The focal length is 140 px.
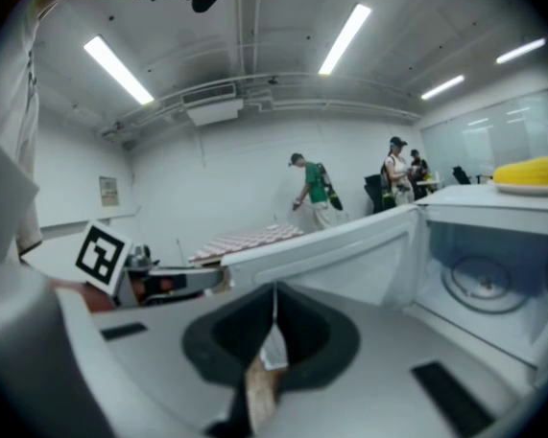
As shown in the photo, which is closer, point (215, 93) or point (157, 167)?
point (215, 93)

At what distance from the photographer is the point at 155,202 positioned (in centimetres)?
258.5

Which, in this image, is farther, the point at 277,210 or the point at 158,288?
the point at 277,210

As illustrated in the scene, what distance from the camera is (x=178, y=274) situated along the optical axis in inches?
6.05

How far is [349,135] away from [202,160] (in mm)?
3433

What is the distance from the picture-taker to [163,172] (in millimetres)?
2549

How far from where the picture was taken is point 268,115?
2.729 metres

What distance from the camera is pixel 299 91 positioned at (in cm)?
251.2

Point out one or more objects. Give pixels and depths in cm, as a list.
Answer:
- open door (348,254): 19.7 cm

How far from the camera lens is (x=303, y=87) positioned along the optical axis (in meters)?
2.510

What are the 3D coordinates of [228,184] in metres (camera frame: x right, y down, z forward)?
(-0.906, -0.691, 2.779)

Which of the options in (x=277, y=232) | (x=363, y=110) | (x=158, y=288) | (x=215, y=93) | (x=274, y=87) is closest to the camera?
(x=158, y=288)

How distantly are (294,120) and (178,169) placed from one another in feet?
8.877

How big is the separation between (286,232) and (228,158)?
2.209 metres

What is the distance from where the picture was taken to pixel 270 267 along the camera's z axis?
18.6 centimetres

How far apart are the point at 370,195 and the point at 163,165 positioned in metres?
4.242

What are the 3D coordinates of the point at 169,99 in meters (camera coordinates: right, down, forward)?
(-1.939, -2.199, 1.825)

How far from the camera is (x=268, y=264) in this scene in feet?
0.606
